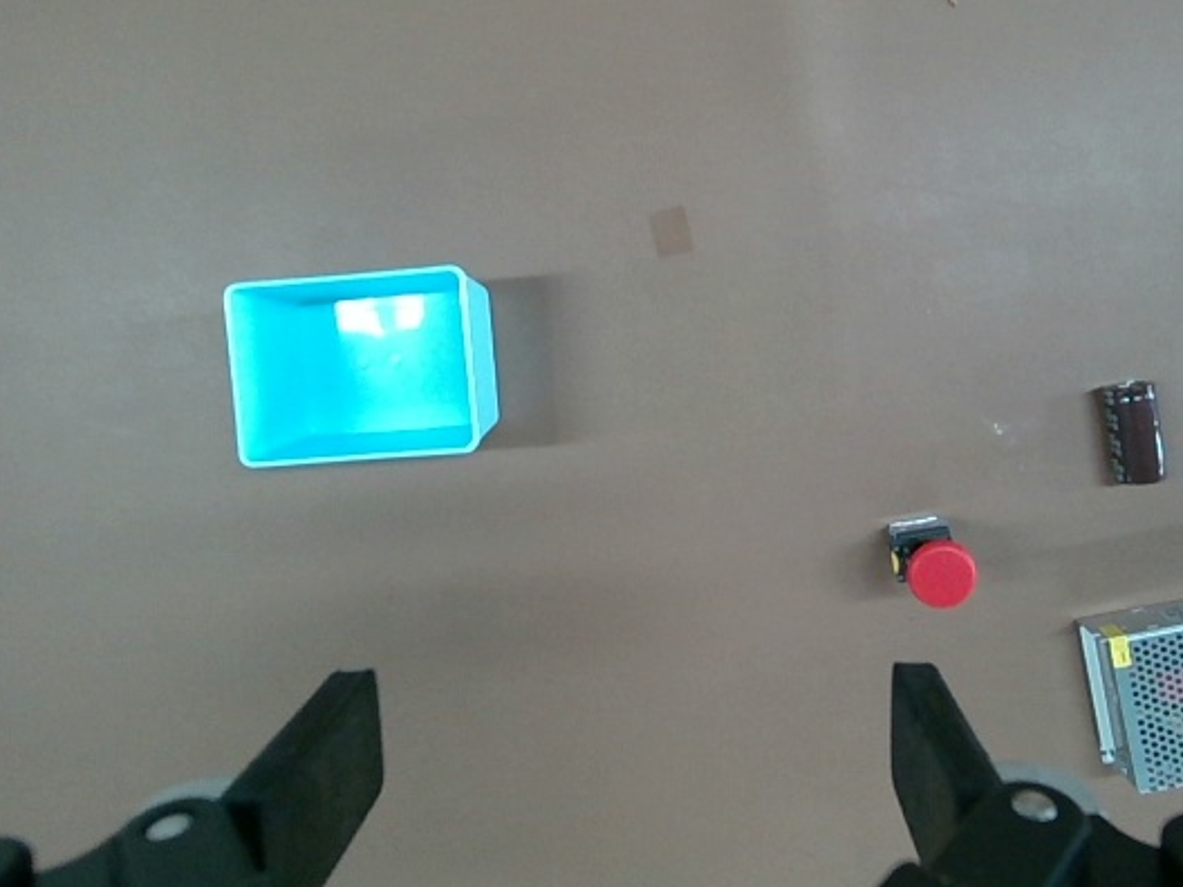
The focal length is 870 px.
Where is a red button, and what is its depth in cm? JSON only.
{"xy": [939, 567], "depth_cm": 48.8}
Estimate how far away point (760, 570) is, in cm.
56.6
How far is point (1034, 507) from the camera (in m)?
0.556
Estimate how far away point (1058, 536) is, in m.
0.556
